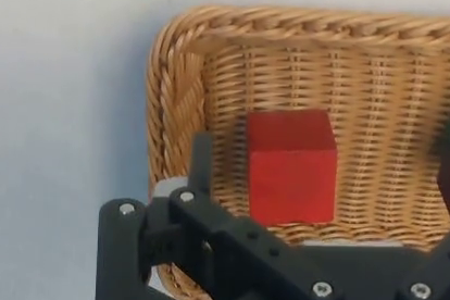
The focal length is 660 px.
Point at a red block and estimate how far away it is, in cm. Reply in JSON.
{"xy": [291, 145], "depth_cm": 35.9}
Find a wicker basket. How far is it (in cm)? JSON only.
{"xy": [390, 75], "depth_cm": 39.0}
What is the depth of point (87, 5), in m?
0.369
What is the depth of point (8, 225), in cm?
46.0
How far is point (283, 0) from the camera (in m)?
0.372
